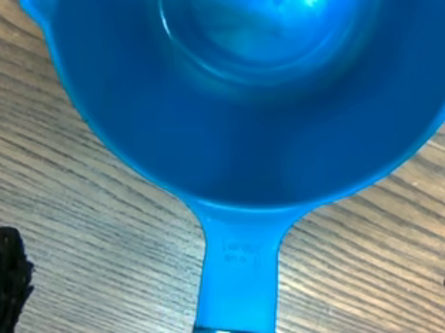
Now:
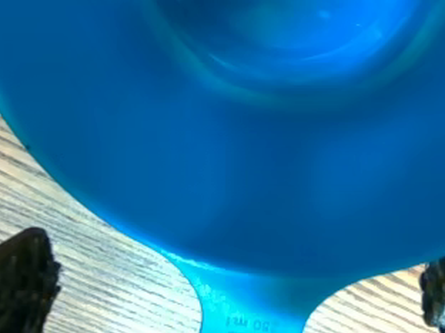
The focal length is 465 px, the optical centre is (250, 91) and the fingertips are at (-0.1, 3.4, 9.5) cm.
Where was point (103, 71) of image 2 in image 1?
[130, 76]
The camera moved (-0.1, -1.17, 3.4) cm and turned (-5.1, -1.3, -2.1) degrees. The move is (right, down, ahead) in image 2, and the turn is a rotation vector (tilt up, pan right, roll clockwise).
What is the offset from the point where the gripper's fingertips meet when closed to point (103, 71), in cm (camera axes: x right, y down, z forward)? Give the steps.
In image 1: (130, 76)
Lens distortion: small
Without the rotation = (130, 76) rotated by (5.1, 1.3, 2.1) degrees = (142, 30)
Disparity in y = 30 − 71 = -41 px
Pixels from centre = 30 − 91 = -61 px
Depth = (focal length × move down − pixels from centre × move ahead) ÷ disparity = (465 × (-1.17) − (-61) × 3.4) ÷ (-41) = (-544.05 − (-207.4)) ÷ (-41) = -336.65 ÷ (-41) = 8.2 cm
Right of the camera = (x − centre x) × depth ÷ focal length = (103 − 250) × 8.2 ÷ 465 = -2.6 cm
Down from the camera = (y − centre y) × depth ÷ focal length = (71 − 91) × 8.2 ÷ 465 = -0.4 cm
From the fingertips = (right, down, depth) − fingertips = (-2.6, -0.4, 8.2) − (-0.1, 3.4, 9.5) = (-2.5, -3.8, -1.3) cm
Between the fingers? no
